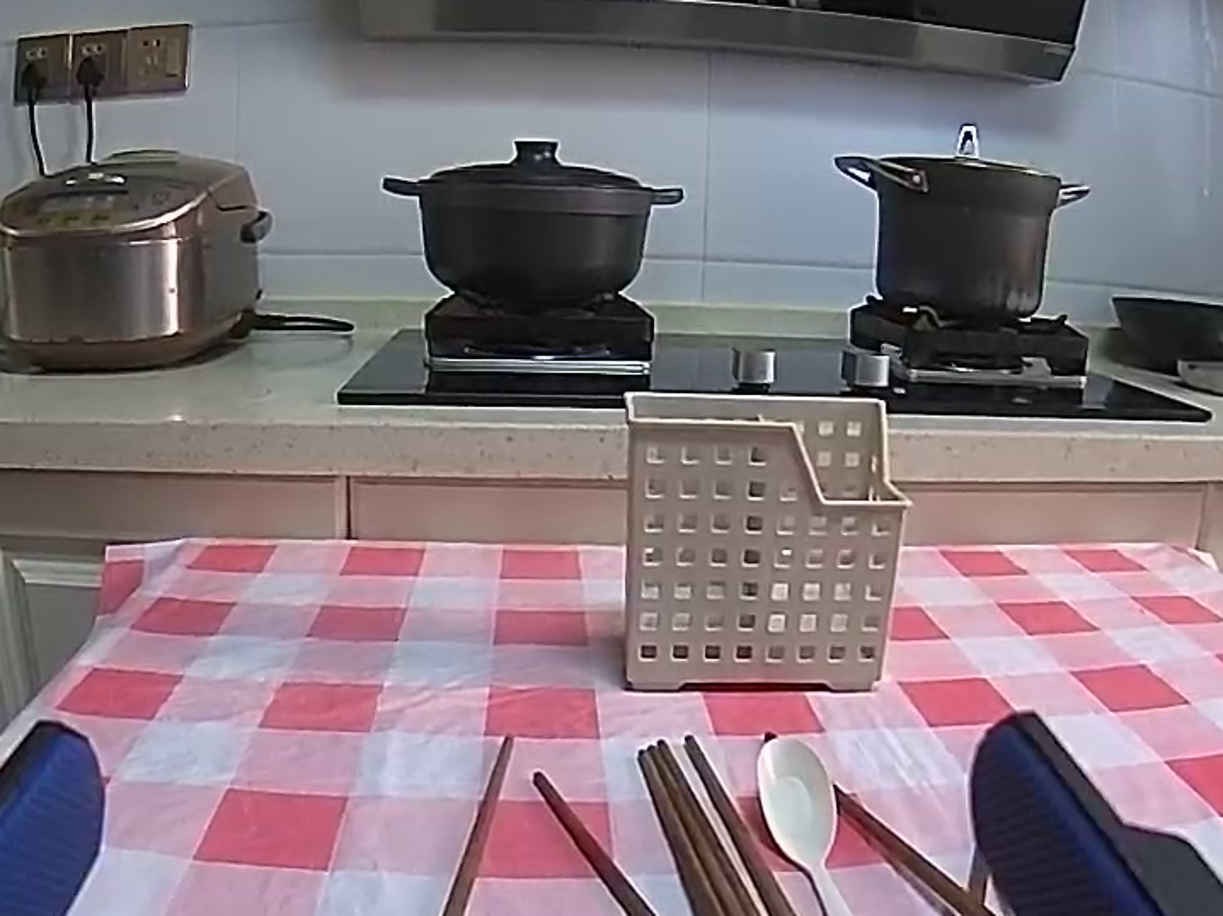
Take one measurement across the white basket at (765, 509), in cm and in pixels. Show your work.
Actual span ≈ 14.2 cm
Opposite edges: (629, 540), (898, 544)
Span in the image = √((898 - 629)² + (544 - 540)²) = 269 px
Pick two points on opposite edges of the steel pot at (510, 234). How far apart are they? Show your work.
Actual span ≈ 25.8 cm
Opposite edges: (392, 177), (639, 265)
Span in the image = √((639 - 392)² + (265 - 177)²) = 262 px
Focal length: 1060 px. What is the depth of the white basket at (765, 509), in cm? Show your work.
Depth = focal length · actual span / span in the image = 1060 · 14.2 / 269 = 56.0 cm
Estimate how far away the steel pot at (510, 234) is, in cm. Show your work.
Depth = focal length · actual span / span in the image = 1060 · 25.8 / 262 = 104.4 cm
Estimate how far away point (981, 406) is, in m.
0.870
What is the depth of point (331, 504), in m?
0.788
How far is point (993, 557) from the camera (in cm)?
76.4
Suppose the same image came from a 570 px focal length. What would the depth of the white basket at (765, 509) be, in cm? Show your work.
Depth = focal length · actual span / span in the image = 570 · 14.2 / 269 = 30.1 cm
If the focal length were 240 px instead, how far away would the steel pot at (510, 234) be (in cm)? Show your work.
Depth = focal length · actual span / span in the image = 240 · 25.8 / 262 = 23.6 cm
